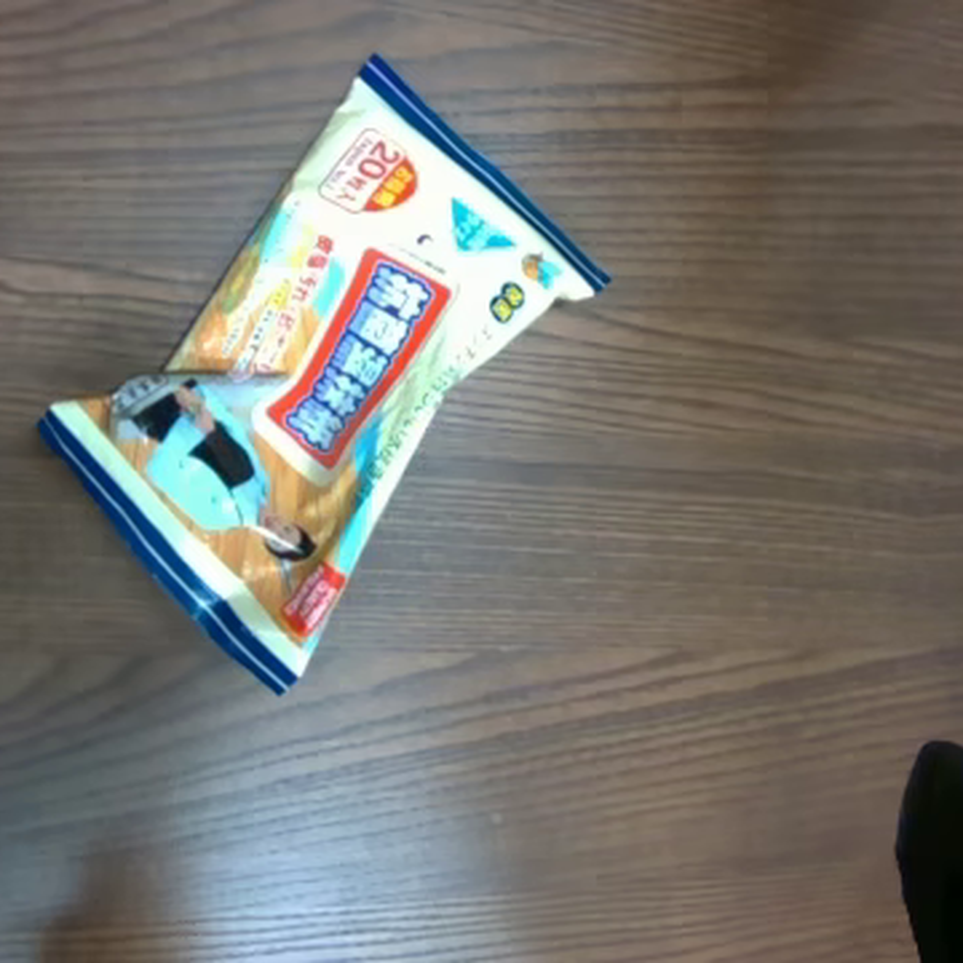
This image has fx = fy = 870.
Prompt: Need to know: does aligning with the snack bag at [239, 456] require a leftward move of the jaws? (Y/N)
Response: Y

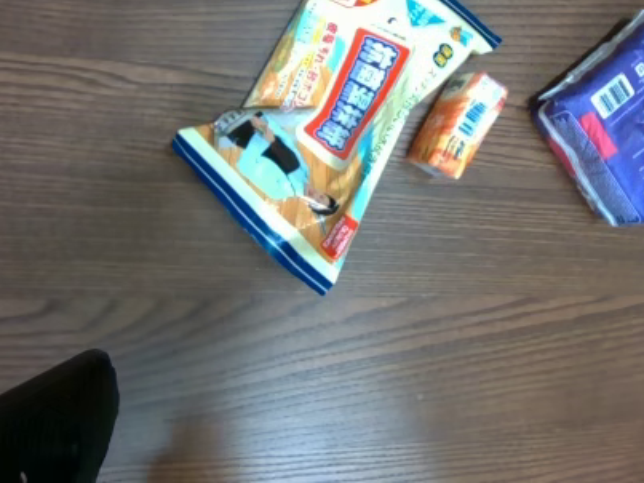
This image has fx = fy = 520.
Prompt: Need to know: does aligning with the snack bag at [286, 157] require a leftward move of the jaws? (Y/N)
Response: Y

